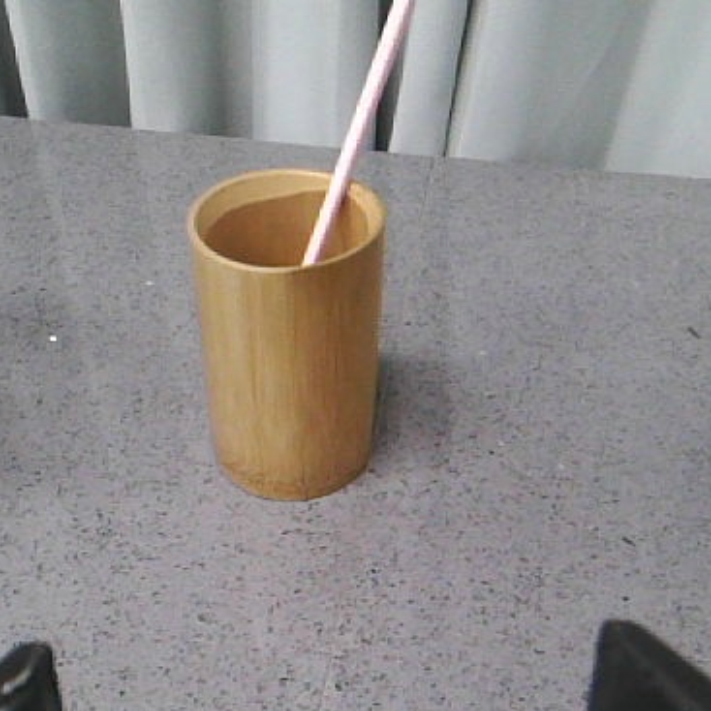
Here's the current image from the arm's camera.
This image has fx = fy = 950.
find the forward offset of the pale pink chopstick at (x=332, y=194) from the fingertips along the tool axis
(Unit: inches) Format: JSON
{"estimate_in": 12.5}
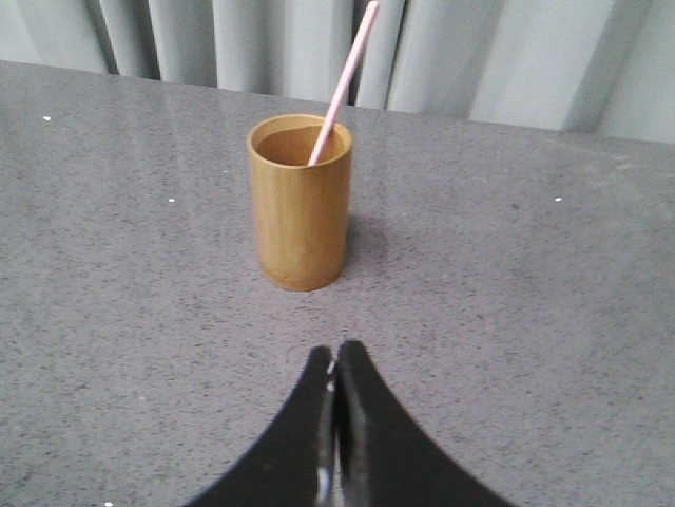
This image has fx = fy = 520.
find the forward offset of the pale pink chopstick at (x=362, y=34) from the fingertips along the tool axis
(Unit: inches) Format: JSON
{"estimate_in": 13.0}
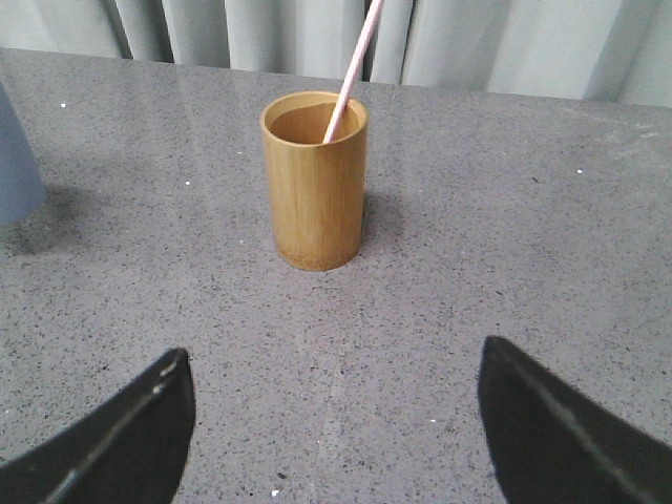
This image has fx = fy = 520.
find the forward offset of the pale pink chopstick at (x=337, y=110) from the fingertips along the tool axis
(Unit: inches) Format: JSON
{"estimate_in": 12.4}
